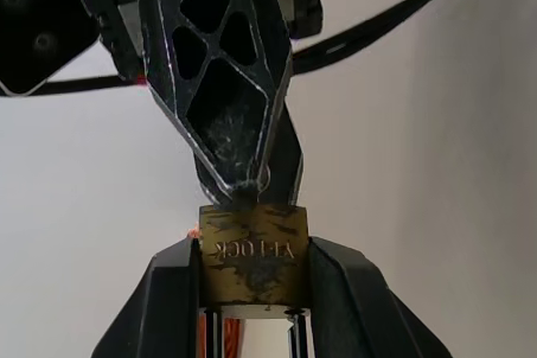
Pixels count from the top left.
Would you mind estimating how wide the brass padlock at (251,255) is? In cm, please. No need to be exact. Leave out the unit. 2
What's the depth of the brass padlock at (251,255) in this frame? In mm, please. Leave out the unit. 90
